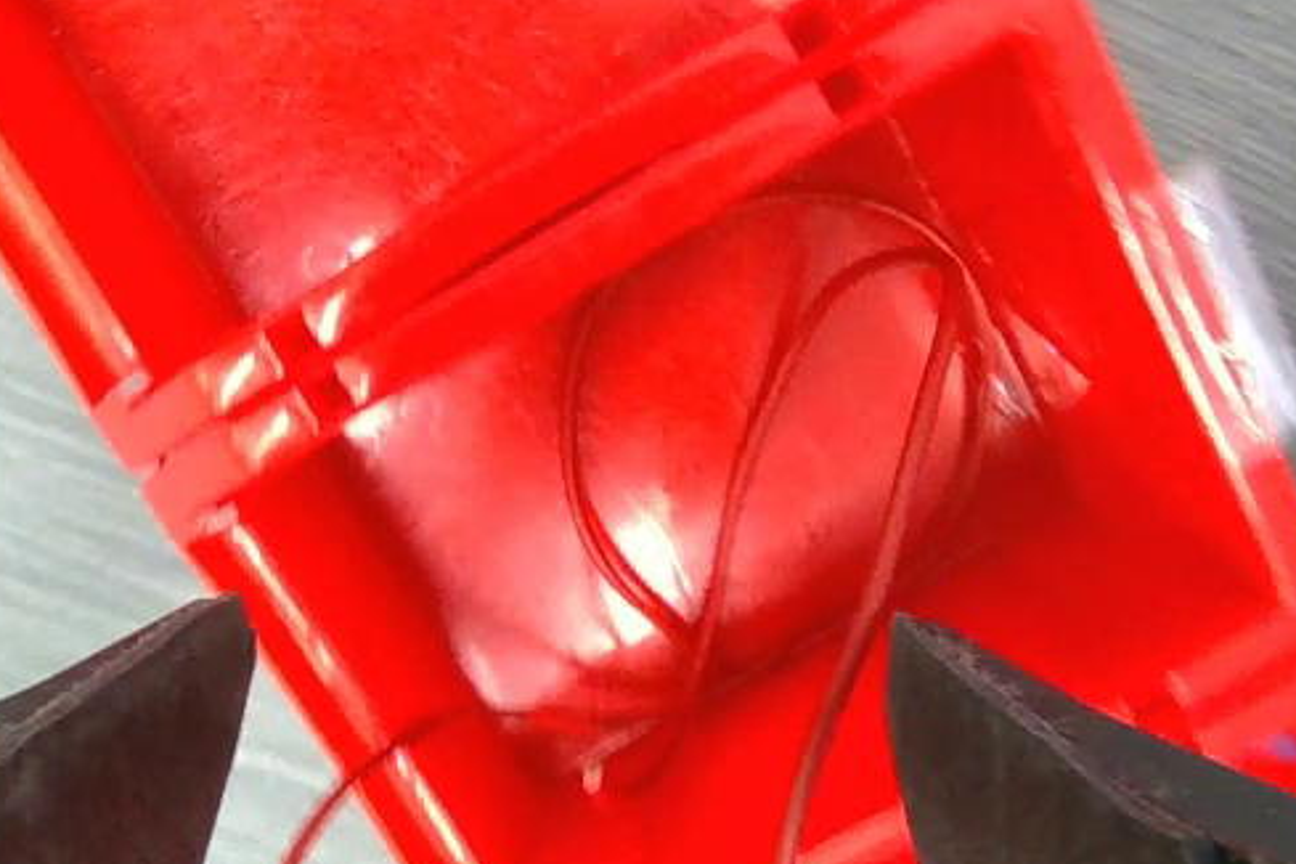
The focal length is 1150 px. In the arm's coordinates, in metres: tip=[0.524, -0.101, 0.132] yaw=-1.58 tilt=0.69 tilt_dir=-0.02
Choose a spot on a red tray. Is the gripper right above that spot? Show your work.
Red tray: at (417, 149)
Going straight down, the gripper lands at: (567, 486)
Error right in the image ≈ -0.033 m
Error up in the image ≈ 0.073 m
Image right, in the arm's axes = (cos(yaw), sin(yaw)) = (cos(-1.58), sin(-1.58)) = (-0.009, -1.000)
Image up, in the arm's axes = (-sin(yaw), cos(yaw)) = (1.000, -0.009)
Move = error right × image right + error up × image up = -0.033 × (-0.009, -1.000) + 0.073 × (1.000, -0.009) = (0.073, 0.032) m
Target = tip + move = (0.524, -0.101) + (0.073, 0.032) = (0.597, -0.069) m
Distance to move = √(0.073² + 0.032²) = 0.080 m
Lined up (within 0.02 m)? 0.080 ≥ 0.02, so no
